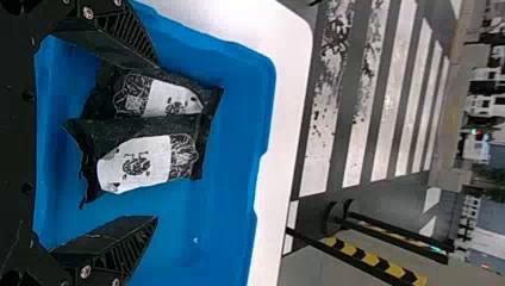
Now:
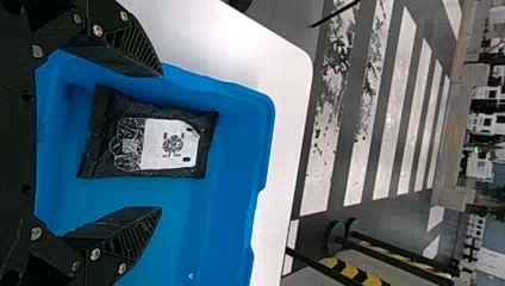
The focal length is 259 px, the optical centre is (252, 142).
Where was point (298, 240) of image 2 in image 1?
[298, 220]
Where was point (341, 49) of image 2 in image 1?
[339, 29]
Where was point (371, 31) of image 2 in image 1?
[370, 10]
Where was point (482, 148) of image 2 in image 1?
[480, 130]
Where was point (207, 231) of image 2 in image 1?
[212, 196]
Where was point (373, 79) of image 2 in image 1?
[372, 60]
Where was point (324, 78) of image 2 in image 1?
[323, 58]
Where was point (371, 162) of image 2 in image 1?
[369, 143]
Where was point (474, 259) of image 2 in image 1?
[468, 238]
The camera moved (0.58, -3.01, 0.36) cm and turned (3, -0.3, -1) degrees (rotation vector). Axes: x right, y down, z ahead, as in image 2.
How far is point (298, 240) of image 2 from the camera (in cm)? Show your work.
Match in image 1: (298, 220)
Lens distortion: small
With the camera's turn undone = (298, 220) rotated by (-3, 0.3, 1) degrees = (299, 236)
Shift in y = 236 − 240 = -4 px, too small to triangulate
Depth by eye ≈ 196.9 cm
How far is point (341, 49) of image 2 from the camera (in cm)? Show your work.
Match in image 1: (339, 29)
Lens distortion: small
With the camera's turn undone = (339, 29) rotated by (-3, 0.3, 1) degrees = (340, 46)
Shift in y = 46 − 49 = -3 px, too small to triangulate
Depth by eye ≈ 204.2 cm
